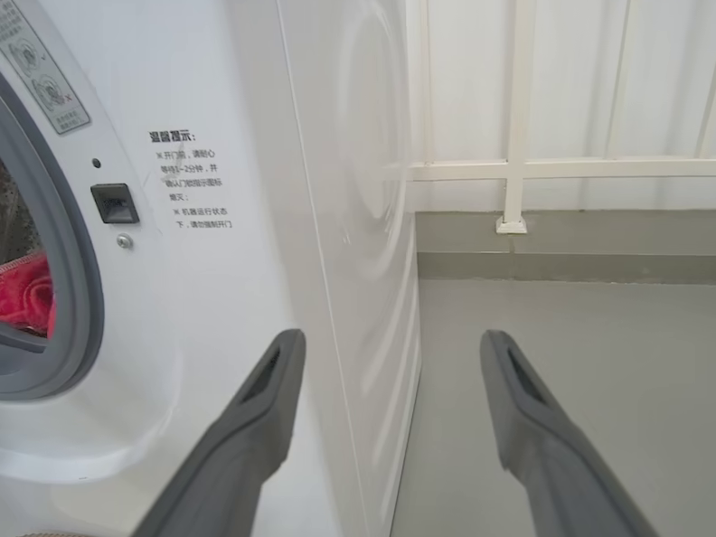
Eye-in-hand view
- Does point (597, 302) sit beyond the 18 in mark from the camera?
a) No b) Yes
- b
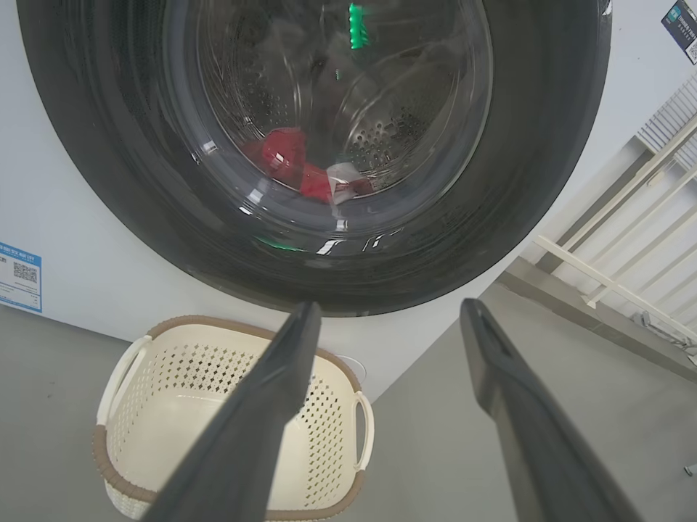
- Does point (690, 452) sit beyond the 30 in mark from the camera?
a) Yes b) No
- a
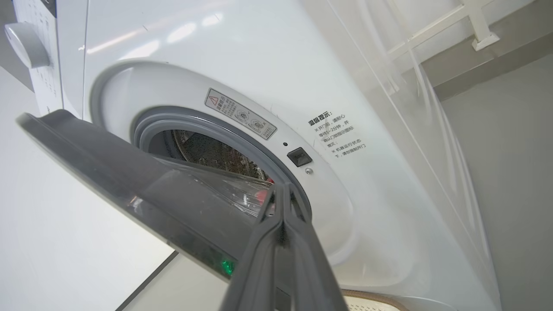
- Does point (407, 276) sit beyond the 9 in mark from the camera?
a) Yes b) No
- a
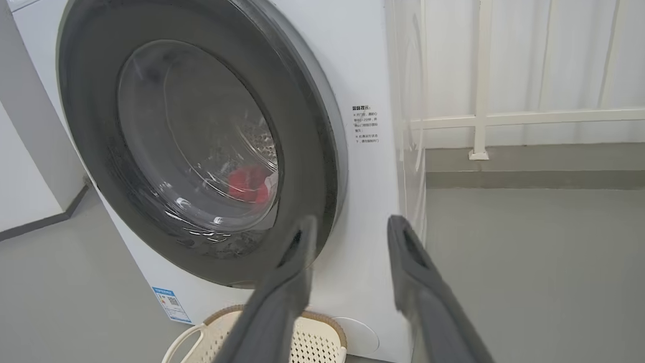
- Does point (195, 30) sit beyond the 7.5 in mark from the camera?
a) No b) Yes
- b
